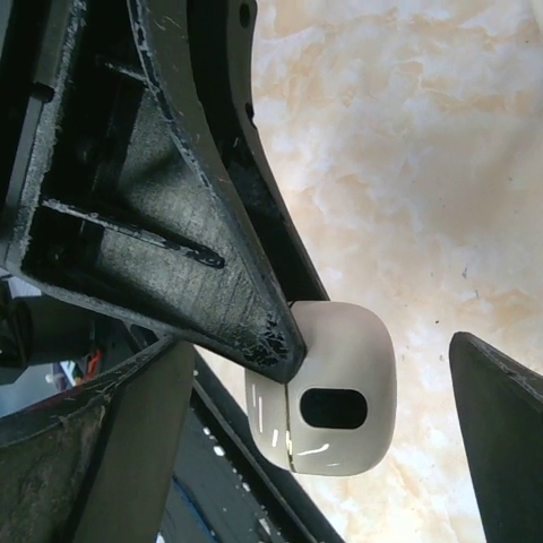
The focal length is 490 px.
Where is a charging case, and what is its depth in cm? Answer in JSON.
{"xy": [321, 390], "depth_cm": 13.5}
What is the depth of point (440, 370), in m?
0.256
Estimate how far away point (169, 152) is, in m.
0.128
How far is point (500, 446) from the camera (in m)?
0.106
